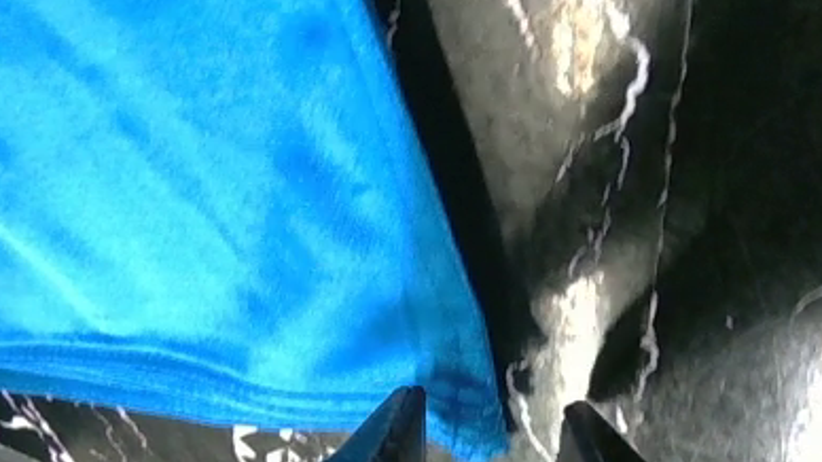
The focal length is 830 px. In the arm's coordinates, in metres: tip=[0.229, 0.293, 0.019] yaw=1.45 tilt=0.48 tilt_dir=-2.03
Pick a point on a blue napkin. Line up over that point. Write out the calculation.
Blue napkin: at (119, 172)
Where the gripper would land: (495, 400)
Error right in the image ≈ -0.084 m
Error up in the image ≈ 0.026 m
Image right, in the arm's axes = (cos(yaw), sin(yaw)) = (cos(1.45), sin(1.45)) = (0.121, 0.993)
Image up, in the arm's axes = (-sin(yaw), cos(yaw)) = (-0.993, 0.121)
Move = error right × image right + error up × image up = -0.084 × (0.121, 0.993) + 0.026 × (-0.993, 0.121) = (-0.036, -0.080) m
Target = tip + move = (0.229, 0.293) + (-0.036, -0.080) = (0.193, 0.213) m
Distance to move = √((-0.036)² + (-0.080)²) = 0.088 m
Lined up already (within 0.02 m)? 0.088 ≥ 0.02, so no
